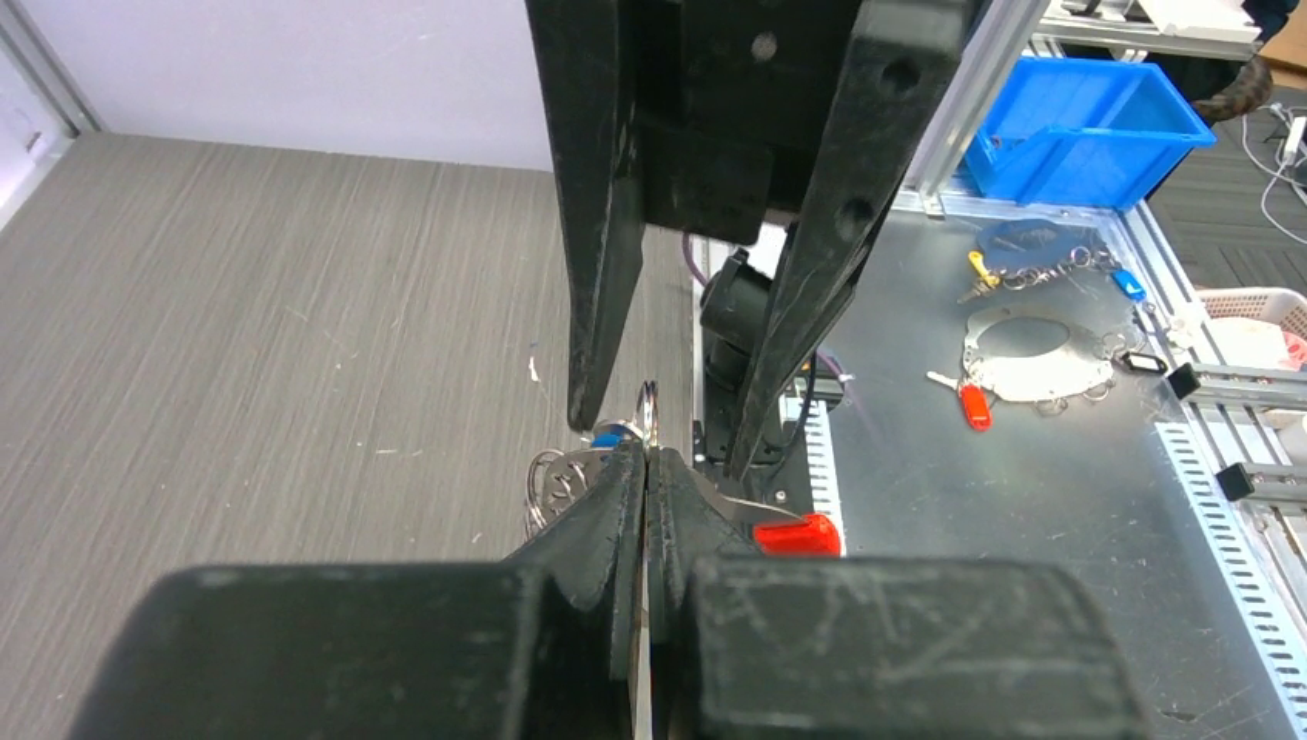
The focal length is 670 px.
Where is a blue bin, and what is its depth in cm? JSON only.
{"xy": [1113, 150], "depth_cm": 76.3}
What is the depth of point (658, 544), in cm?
8.8
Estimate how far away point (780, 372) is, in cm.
17.4
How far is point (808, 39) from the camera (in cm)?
14.6
